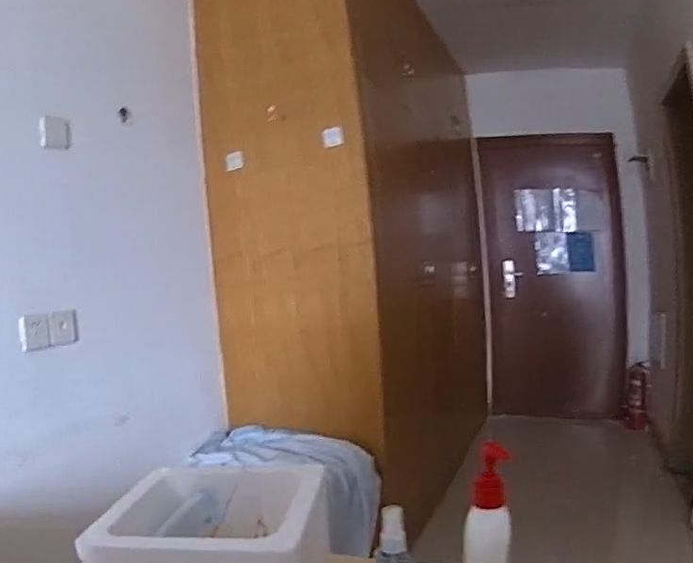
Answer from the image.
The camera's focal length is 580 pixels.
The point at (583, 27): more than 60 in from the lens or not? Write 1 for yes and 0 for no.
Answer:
1
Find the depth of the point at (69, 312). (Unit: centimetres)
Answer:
Along the camera's viewing axis, the point at (69, 312) is 136.6 cm out.
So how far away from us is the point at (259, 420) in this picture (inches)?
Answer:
The distance between the lens and the point at (259, 420) is 77.2 in.
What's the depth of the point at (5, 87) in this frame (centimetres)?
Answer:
Along the camera's viewing axis, the point at (5, 87) is 121.6 cm out.
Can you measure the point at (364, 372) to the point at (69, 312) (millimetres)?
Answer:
The vector from the point at (364, 372) to the point at (69, 312) has a length of 919 mm.
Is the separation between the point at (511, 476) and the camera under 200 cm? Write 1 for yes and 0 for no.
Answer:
0
